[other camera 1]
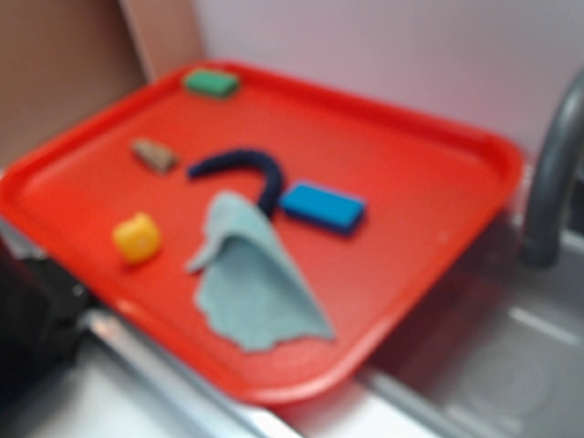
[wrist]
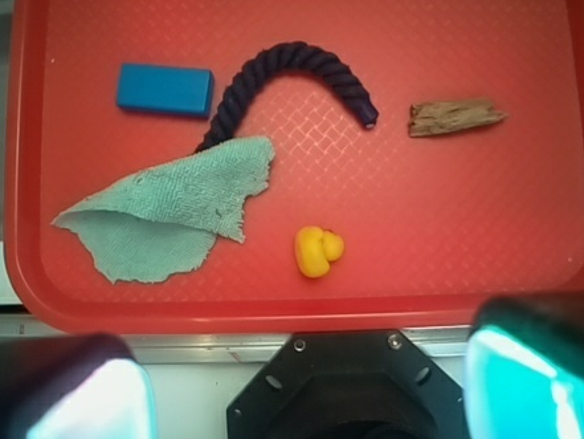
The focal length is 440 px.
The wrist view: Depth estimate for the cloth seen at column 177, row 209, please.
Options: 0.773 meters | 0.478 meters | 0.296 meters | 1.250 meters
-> 0.296 meters
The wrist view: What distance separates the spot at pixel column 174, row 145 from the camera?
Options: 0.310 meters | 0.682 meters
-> 0.310 meters
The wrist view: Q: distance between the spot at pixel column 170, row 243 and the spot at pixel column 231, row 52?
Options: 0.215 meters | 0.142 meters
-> 0.142 meters
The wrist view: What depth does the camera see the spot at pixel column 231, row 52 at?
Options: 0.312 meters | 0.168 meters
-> 0.312 meters
